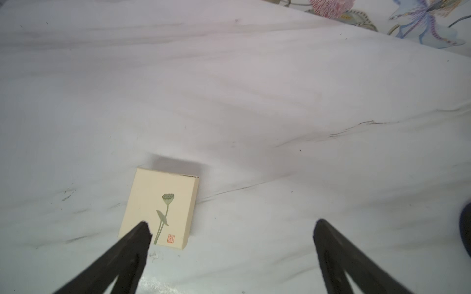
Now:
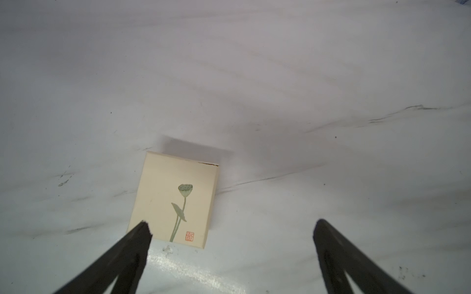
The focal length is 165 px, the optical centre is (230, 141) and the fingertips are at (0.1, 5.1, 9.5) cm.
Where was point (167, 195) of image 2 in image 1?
[153, 204]
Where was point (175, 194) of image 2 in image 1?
[159, 202]
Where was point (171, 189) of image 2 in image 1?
[156, 198]
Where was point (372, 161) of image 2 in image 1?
[333, 170]
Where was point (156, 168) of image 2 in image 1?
[144, 181]
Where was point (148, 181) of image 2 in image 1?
[137, 192]
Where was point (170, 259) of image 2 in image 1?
[155, 264]
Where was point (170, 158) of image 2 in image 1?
[156, 172]
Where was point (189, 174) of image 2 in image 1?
[172, 185]
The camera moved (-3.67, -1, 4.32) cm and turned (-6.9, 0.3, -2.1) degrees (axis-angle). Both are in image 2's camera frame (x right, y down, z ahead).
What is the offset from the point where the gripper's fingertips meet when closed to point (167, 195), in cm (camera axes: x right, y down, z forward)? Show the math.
Same point in image 1: (153, 204)
Lens distortion: small, but non-square pixels can throw off triangulation
Depth by eye ≈ 19.1 cm
Right of the camera ≈ -7.2 cm
Down from the camera ≈ 5.9 cm
From the fingertips = (right, down, depth) - fingertips = (-7.2, 5.9, 19.1) - (0.1, 5.1, 9.5) = (-7.3, 0.8, 9.6) cm
If I closed now, would that point be between the fingertips? no
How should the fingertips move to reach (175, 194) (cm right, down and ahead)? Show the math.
Same point in image 1: (159, 202)
Lens distortion: small
With the camera's turn undone = (159, 202) rotated by (6.9, -0.3, 2.1) degrees = (159, 178)
Disparity in x = 159 - 175 = -16 px
Pixels from centre = 159 - 230 = -71 px
Depth = (focal length * move right - pixels from centre * move ahead) / disparity = (165 * (-3.67) - (-71) * 4.32) / (-16) = (-605.55 - (-306.72)) / (-16) = -298.83 / (-16) = 18.7 cm
Right of the camera ≈ -6.2 cm
Down from the camera ≈ 5.6 cm
From the fingertips = (right, down, depth) - fingertips = (-6.2, 5.6, 18.7) - (0.1, 5.1, 9.5) = (-6.3, 0.5, 9.2) cm
If I closed now, would that point be between the fingertips? no
